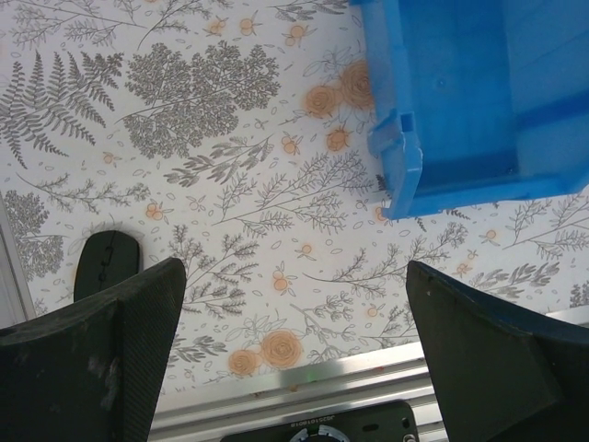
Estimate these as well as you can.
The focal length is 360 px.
1. Say the depth of the spot at pixel [436, 27]. Answer in centimetres.
33.0 cm
2. What's the length of the vector from the spot at pixel [283, 118] to the spot at pixel [436, 27]? Answer in centimetres.
16.4 cm
3. What's the difference between how far the spot at pixel [271, 63] is and how far the spot at pixel [149, 366] is from the camera? Answer in centimetres.
22.8 cm
4. How far is the spot at pixel [293, 263] from where the picture was taken? Answer in centimetres.
35.2 cm
5. camera to the spot at pixel [283, 118] distance pls
Answer in centimetres.
34.1 cm
6. Judge whether the spot at pixel [558, 75] lies more than 10 cm away from the camera. Write 1 for yes and 0 for no.
1
7. Tell me the distance from the viewpoint to the spot at pixel [347, 253]. Answer in centimetres.
35.0 cm
